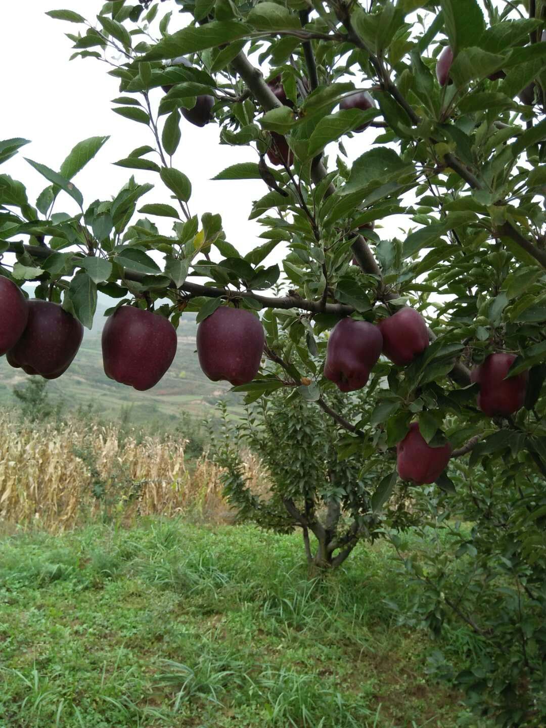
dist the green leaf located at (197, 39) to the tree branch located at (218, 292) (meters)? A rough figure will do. around 0.27 m
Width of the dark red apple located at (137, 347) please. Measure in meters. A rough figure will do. around 0.08 m
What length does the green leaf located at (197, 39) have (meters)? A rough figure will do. around 0.09 m
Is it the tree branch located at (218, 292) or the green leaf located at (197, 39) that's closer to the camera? the green leaf
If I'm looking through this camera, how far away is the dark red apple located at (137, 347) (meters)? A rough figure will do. around 0.86 m
